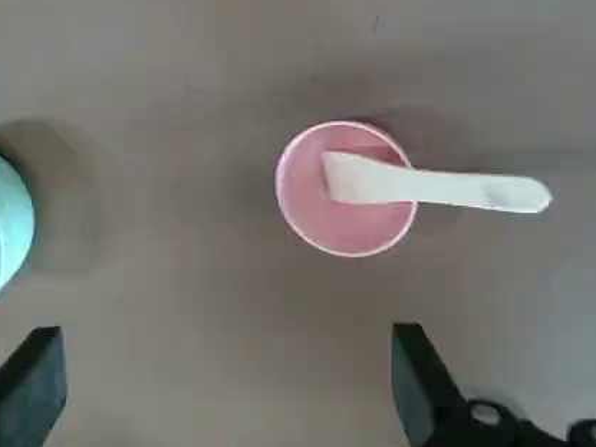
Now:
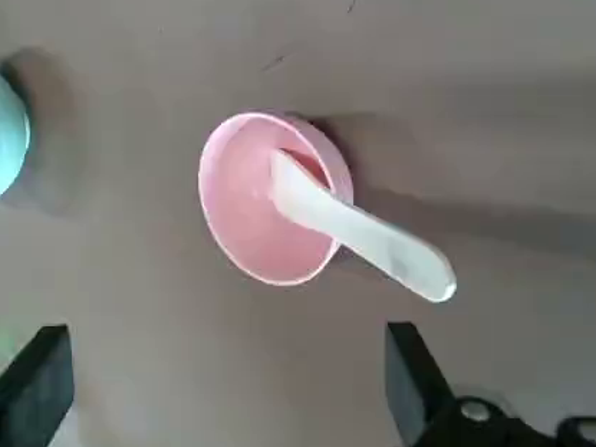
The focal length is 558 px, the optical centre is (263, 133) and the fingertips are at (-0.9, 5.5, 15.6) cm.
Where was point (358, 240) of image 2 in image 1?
[447, 193]
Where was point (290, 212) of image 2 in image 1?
[361, 196]
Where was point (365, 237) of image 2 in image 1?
[456, 189]
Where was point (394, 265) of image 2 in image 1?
[490, 200]
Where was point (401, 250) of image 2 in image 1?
[496, 188]
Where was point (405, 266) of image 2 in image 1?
[501, 198]
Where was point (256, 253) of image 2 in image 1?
[335, 237]
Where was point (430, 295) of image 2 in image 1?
[529, 209]
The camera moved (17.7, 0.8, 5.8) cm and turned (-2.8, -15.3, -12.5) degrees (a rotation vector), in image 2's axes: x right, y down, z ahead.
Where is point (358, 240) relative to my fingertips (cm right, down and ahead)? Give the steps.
Match in image 1: (447, 193)
Lens distortion: small
Corrected for the turn = (447, 193) rotated by (2.8, 15.3, 12.5) degrees = (612, 233)
Parallax in x = 612 − 358 = 254 px
Pixels from centre = 612 − 263 = 349 px
Depth = (focal length × move right − pixels from centre × move ahead) ÷ parallax = (558 × 17.7 − 349 × 5.8) ÷ 254 = (9876.6 − 2024.2) ÷ 254 = 7852.4 ÷ 254 = 30.9 cm
Right of the camera = (x − centre x) × depth ÷ focal length = (358 − 263) × 30.9 ÷ 558 = 5.3 cm
Down from the camera = (y − centre y) × depth ÷ focal length = (240 − 133) × 30.9 ÷ 558 = 5.9 cm
From the fingertips = (right, down, depth) − fingertips = (5.3, 5.9, 30.9) − (-0.9, 5.5, 15.6) = (6.2, 0.4, 15.3) cm
Between the fingers? no
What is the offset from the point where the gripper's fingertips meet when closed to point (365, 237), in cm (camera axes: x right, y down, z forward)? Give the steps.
Match in image 1: (456, 189)
Lens distortion: small
Corrected for the turn = (456, 189) rotated by (2.8, 15.3, 12.5) degrees = (624, 231)
Parallax in x = 624 − 365 = 259 px
Pixels from centre = 624 − 263 = 361 px
Depth = (focal length × move right − pixels from centre × move ahead) ÷ parallax = (558 × 17.7 − 361 × 5.8) ÷ 259 = (9876.6 − 2093.8) ÷ 259 = 7782.8 ÷ 259 = 30.0 cm
Right of the camera = (x − centre x) × depth ÷ focal length = (365 − 263) × 30.0 ÷ 558 = 5.5 cm
Down from the camera = (y − centre y) × depth ÷ focal length = (237 − 133) × 30.0 ÷ 558 = 5.6 cm
From the fingertips = (right, down, depth) − fingertips = (5.5, 5.6, 30.0) − (-0.9, 5.5, 15.6) = (6.4, 0.1, 14.4) cm
Between the fingers? no
